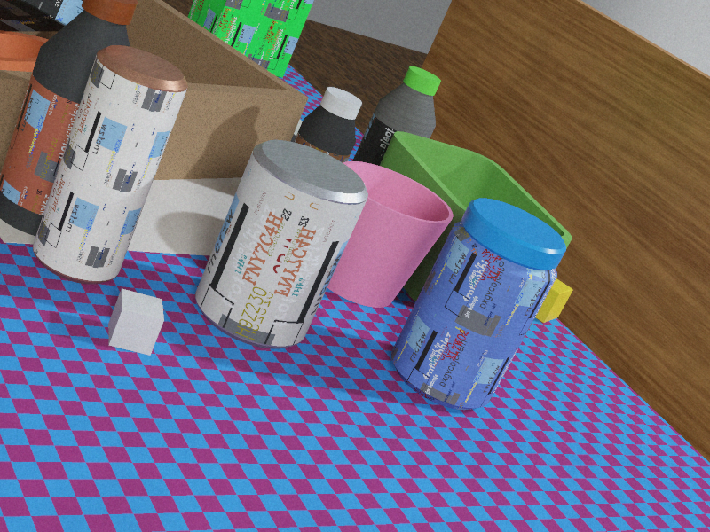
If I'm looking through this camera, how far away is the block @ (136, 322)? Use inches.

24.3

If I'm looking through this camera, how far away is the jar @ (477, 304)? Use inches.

27.0

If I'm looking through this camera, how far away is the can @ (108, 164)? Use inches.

24.9

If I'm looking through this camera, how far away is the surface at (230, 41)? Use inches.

47.2

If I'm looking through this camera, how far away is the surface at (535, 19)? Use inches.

53.6

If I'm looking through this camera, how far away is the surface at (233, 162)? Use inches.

35.9

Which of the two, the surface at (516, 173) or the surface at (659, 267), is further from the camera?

surface at (516, 173)

